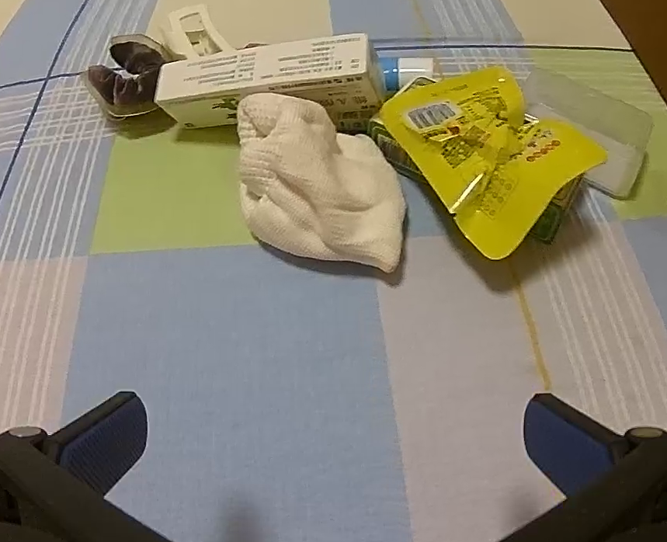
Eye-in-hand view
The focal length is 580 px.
How far off is the long white carton seen at [267, 74] from whoever took this picture? Reply in plain English. The distance between the camera and the long white carton seen at [267, 74] comes out to 0.294 m.
Where along the depth axis is the white cloth seen at [321, 183], counting from the camera? Reply in plain English. From the look of it, the white cloth seen at [321, 183] is 0.256 m from the camera.
Relative to the camera, is point [291, 220] farther off than point [640, 4]? Answer yes or no. No.
